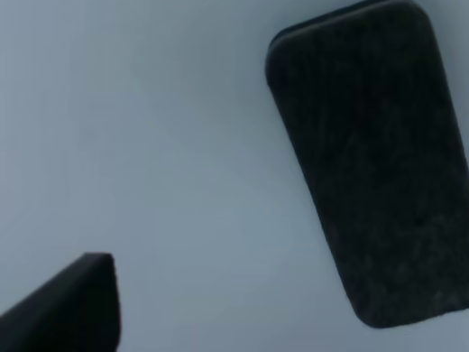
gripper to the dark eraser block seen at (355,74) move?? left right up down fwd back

The arm brings its fingertips to the dark eraser block by translating the gripper 0.017 m to the right, 0.028 m up and 0.066 m forward.

